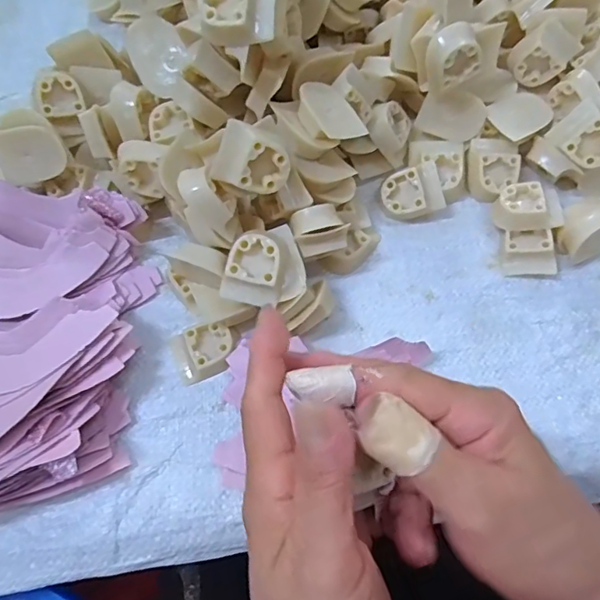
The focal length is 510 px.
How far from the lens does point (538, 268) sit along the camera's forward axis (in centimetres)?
35.8

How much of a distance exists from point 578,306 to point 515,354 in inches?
2.41

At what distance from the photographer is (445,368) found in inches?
13.42

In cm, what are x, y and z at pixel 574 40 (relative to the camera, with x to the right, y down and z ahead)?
(19.5, -18.4, 36.0)

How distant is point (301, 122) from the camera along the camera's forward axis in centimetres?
32.5

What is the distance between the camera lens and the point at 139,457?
31.7cm

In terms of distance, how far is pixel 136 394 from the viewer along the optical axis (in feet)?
1.090

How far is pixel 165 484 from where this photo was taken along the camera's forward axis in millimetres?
313

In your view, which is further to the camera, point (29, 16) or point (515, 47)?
point (29, 16)

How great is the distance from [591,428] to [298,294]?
207 mm

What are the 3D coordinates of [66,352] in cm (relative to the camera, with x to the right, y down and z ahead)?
(-14.1, 3.2, 30.6)

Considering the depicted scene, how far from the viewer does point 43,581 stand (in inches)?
11.56

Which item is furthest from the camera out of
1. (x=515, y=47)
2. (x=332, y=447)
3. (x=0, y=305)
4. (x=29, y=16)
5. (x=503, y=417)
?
(x=29, y=16)

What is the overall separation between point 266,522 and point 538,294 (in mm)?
269

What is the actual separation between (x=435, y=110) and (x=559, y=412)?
0.752 ft

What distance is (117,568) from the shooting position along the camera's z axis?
29.7cm

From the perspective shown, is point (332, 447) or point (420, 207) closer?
point (332, 447)

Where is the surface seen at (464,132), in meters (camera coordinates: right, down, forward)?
(0.124, -0.127, 0.383)

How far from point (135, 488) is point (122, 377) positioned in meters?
0.071

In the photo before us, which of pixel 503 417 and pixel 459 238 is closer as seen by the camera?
pixel 503 417

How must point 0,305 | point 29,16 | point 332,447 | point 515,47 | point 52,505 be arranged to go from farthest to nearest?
point 29,16
point 515,47
point 0,305
point 52,505
point 332,447

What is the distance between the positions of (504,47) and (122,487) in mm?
416

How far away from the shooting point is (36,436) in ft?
0.929
